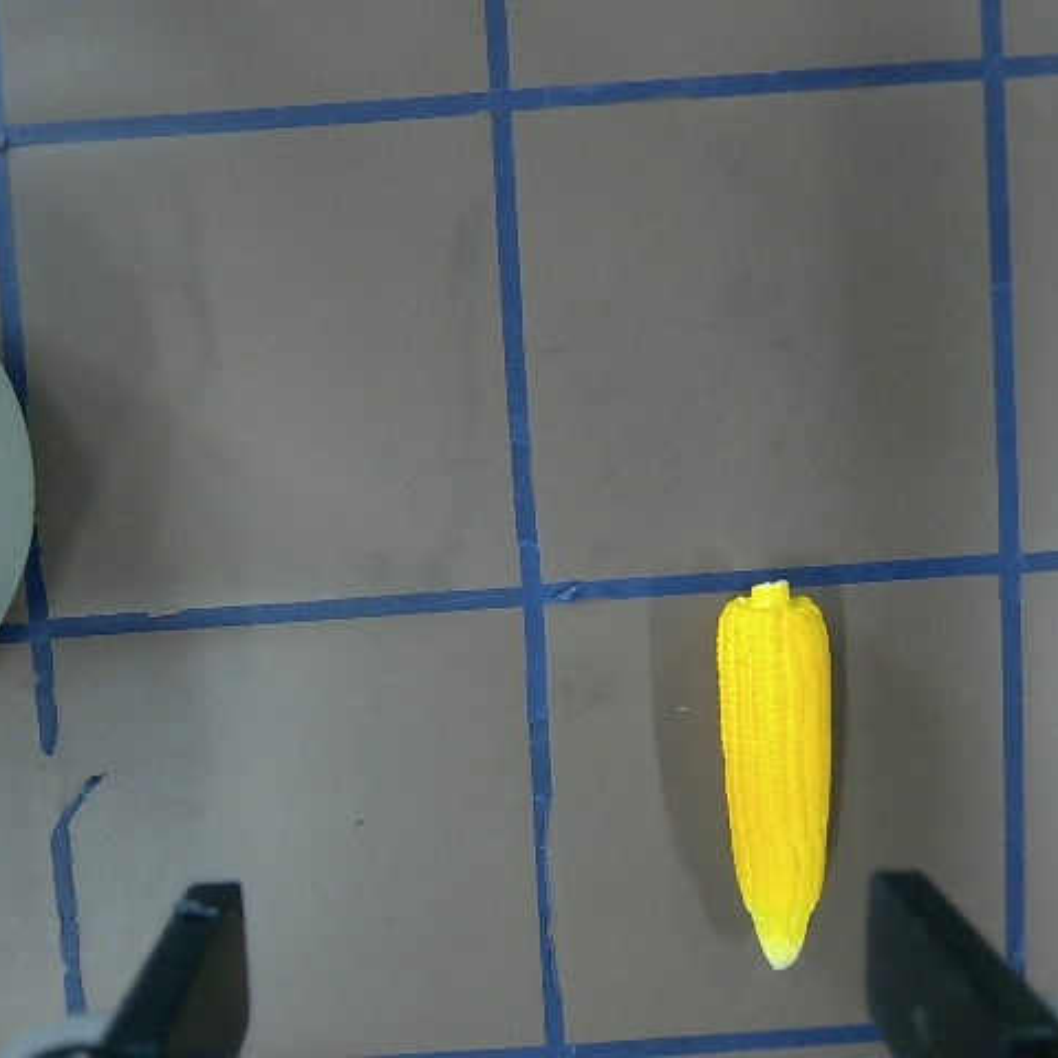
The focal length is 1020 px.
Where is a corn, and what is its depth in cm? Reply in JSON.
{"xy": [774, 666], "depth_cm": 46.2}
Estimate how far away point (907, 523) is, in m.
0.50
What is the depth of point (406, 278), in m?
0.49
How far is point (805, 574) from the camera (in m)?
0.50
